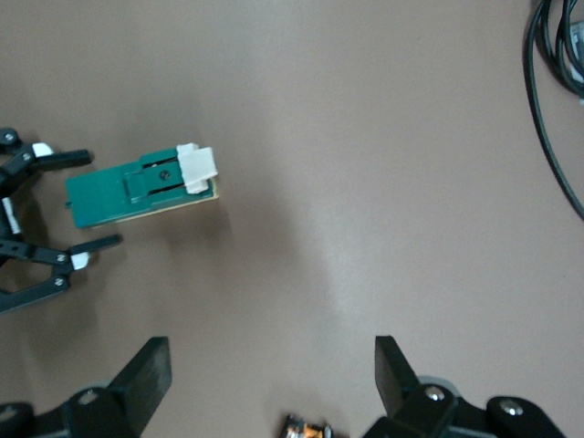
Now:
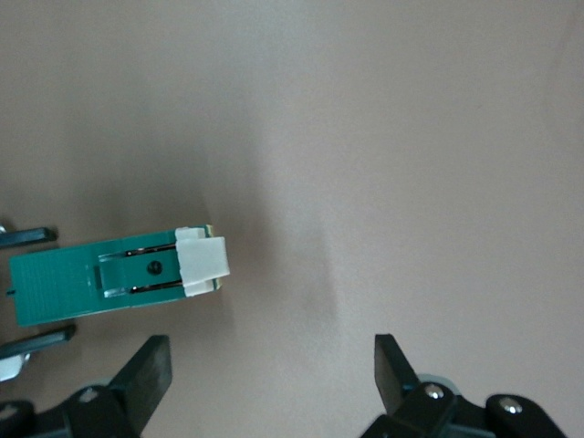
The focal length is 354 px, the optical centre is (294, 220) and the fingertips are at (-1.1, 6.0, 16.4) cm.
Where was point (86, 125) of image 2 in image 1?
[108, 82]
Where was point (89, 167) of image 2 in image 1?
[113, 113]
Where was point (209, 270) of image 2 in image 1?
[202, 172]
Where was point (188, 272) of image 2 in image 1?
[188, 175]
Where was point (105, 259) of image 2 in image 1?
[129, 176]
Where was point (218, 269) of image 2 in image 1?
[208, 170]
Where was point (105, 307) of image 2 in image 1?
[133, 209]
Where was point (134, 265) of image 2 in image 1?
[150, 175]
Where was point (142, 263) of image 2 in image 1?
[155, 172]
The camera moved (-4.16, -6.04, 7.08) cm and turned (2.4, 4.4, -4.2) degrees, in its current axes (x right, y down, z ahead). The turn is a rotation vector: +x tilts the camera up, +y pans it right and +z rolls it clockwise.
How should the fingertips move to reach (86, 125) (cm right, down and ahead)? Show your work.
In image 1: (108, 82)
Lens distortion: small
Corrected for the turn = (108, 82) rotated by (-2.4, -4.4, 4.2) degrees = (86, 79)
Shift in y = 79 − 125 = -46 px
Pixels from centre = 79 − 220 = -141 px
Depth = (focal length × move down − pixels from centre × move ahead) ÷ shift = (354 × (-6.04) − (-141) × 7.08) ÷ (-46) = (-2138.16 − (-998.28)) ÷ (-46) = -1139.88 ÷ (-46) = 24.8 cm
Right of the camera = (x − centre x) × depth ÷ focal length = (86 − 294) × 24.8 ÷ 354 = -14.6 cm
Down from the camera = (y − centre y) × depth ÷ focal length = (125 − 220) × 24.8 ÷ 354 = -6.7 cm
From the fingertips = (right, down, depth) − fingertips = (-14.6, -6.7, 24.8) − (-1.1, 6.0, 16.4) = (-13.5, -12.7, 8.4) cm
Between the fingers? no
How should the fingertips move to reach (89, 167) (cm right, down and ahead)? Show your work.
In image 1: (113, 113)
Lens distortion: small
Corrected for the turn = (113, 113) rotated by (-2.4, -4.4, 4.2) degrees = (88, 111)
Shift in y = 111 − 167 = -56 px
Pixels from centre = 111 − 220 = -109 px
Depth = (focal length × move down − pixels from centre × move ahead) ÷ shift = (354 × (-6.04) − (-109) × 7.08) ÷ (-56) = (-2138.16 − (-771.72)) ÷ (-56) = -1366.44 ÷ (-56) = 24.4 cm
Right of the camera = (x − centre x) × depth ÷ focal length = (89 − 294) × 24.4 ÷ 354 = -14.1 cm
Down from the camera = (y − centre y) × depth ÷ focal length = (167 − 220) × 24.4 ÷ 354 = -3.7 cm
From the fingertips = (right, down, depth) − fingertips = (-14.1, -3.7, 24.4) − (-1.1, 6.0, 16.4) = (-13.0, -9.7, 8.0) cm
Between the fingers? no
